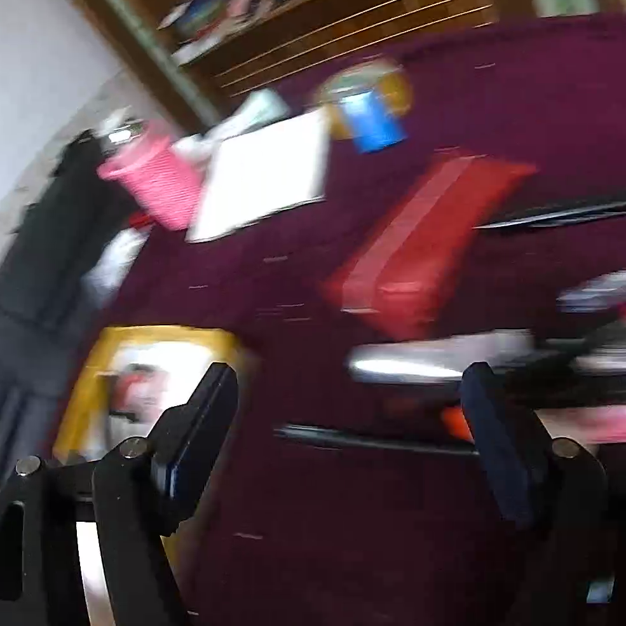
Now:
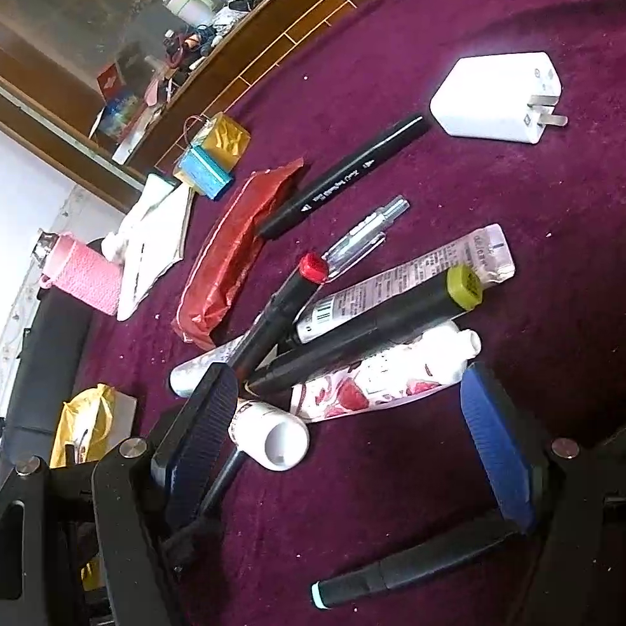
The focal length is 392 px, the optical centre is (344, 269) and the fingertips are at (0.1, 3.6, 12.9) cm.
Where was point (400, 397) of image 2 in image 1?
out of view
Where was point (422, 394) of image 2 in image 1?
out of view
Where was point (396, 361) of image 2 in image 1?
out of view
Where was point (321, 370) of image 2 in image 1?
[605, 402]
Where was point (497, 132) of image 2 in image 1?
out of view
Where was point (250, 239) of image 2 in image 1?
[470, 229]
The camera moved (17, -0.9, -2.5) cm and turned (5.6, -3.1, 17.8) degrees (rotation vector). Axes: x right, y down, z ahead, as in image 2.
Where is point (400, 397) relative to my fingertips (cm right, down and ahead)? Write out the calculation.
Match in image 1: out of view, so can't triangulate
Depth by eye ≈ 14.2 cm
Right of the camera ≈ 2.1 cm
Down from the camera ≈ 4.9 cm
Offset = (right, down, depth) - fingertips = (2.1, 4.9, 14.2) - (0.1, 3.6, 12.9) = (2.0, 1.3, 1.3) cm
Between the fingers? maybe
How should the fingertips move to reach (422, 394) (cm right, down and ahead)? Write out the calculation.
Match in image 1: out of view, so can't triangulate
Depth by eye ≈ 14.0 cm
Right of the camera ≈ 2.9 cm
Down from the camera ≈ 4.7 cm
Offset = (right, down, depth) - fingertips = (2.9, 4.7, 14.0) - (0.1, 3.6, 12.9) = (2.8, 1.1, 1.1) cm
Between the fingers? maybe
